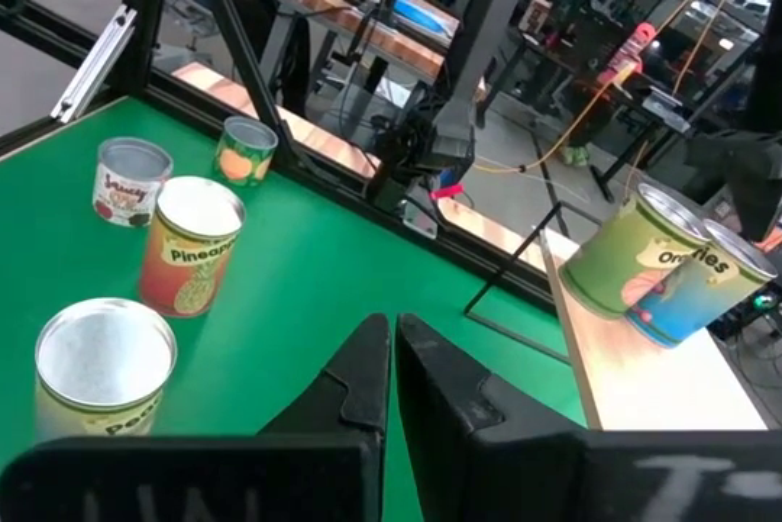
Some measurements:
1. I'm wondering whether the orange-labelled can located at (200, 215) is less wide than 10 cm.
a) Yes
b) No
a)
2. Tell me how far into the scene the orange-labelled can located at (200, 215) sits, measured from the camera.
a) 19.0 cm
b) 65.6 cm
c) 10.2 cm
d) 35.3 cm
d)
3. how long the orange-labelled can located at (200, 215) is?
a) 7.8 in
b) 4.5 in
b)
